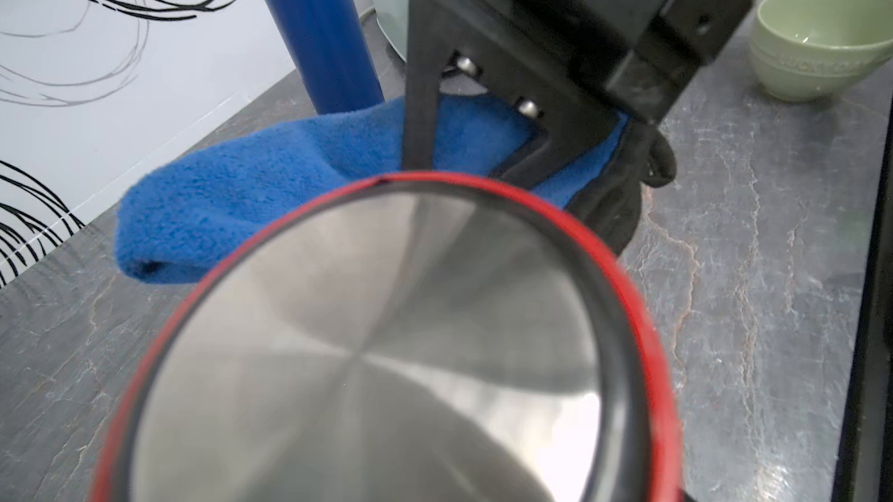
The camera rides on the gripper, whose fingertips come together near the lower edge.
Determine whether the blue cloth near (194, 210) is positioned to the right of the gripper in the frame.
no
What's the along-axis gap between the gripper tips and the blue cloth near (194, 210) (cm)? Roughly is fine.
4 centimetres
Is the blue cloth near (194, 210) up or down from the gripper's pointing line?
up
